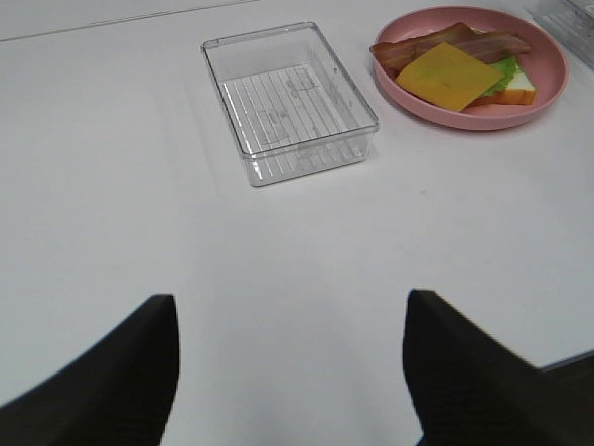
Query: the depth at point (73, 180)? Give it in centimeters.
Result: 47.8 cm
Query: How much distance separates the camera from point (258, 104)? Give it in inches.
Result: 21.6 in
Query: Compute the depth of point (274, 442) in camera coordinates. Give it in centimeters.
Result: 33.7 cm
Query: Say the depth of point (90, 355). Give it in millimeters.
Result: 89 mm
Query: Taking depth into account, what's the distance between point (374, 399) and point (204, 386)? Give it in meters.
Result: 0.119 m
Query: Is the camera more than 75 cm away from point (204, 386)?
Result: No
